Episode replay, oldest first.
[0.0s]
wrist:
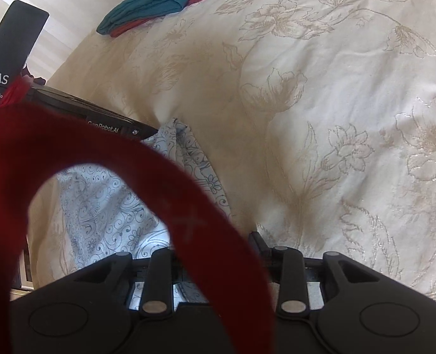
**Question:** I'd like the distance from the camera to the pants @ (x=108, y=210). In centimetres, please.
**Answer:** 21.6 cm

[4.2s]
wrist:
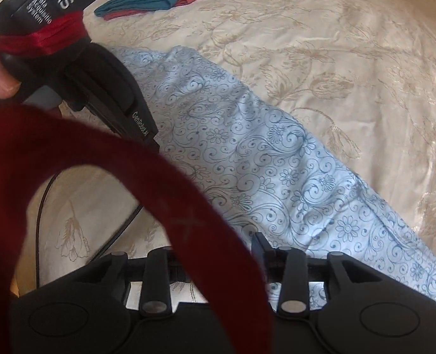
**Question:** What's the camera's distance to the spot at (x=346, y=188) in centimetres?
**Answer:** 19.6 cm

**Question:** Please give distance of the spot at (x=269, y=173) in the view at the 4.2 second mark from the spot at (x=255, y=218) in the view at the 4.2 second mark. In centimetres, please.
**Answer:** 4.4 cm

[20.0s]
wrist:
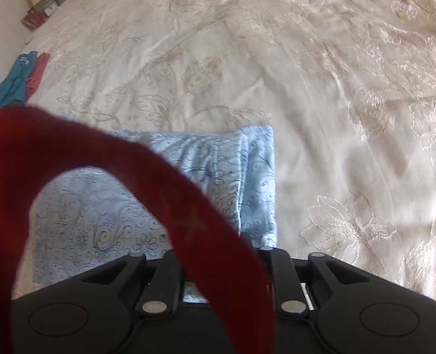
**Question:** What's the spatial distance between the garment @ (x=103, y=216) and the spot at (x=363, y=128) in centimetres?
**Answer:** 24.6 cm

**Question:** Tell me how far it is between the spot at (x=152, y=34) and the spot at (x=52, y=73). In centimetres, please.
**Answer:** 29.0 cm

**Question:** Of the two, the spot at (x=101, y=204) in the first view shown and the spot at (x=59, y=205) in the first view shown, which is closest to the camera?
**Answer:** the spot at (x=101, y=204) in the first view shown

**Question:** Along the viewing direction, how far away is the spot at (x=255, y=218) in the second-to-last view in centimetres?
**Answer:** 19.6 cm

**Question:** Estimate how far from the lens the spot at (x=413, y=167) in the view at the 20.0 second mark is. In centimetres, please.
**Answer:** 16.3 cm

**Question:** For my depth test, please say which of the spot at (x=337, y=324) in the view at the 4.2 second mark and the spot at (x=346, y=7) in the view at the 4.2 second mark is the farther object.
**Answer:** the spot at (x=346, y=7) in the view at the 4.2 second mark

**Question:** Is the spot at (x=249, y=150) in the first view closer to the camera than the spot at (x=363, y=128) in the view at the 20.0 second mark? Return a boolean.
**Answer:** true

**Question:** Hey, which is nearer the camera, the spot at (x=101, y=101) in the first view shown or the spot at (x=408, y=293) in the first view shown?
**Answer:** the spot at (x=408, y=293) in the first view shown

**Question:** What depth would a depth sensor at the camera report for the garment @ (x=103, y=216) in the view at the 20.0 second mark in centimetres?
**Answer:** 17.6 cm

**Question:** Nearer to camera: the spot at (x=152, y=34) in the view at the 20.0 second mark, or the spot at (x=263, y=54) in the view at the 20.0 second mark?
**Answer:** the spot at (x=263, y=54) in the view at the 20.0 second mark

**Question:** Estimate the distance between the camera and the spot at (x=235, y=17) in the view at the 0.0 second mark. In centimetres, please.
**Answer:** 22.6 cm

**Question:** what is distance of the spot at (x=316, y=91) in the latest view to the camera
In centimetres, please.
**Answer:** 21.7 cm

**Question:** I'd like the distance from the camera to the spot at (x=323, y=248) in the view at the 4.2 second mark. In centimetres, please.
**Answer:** 17.5 cm

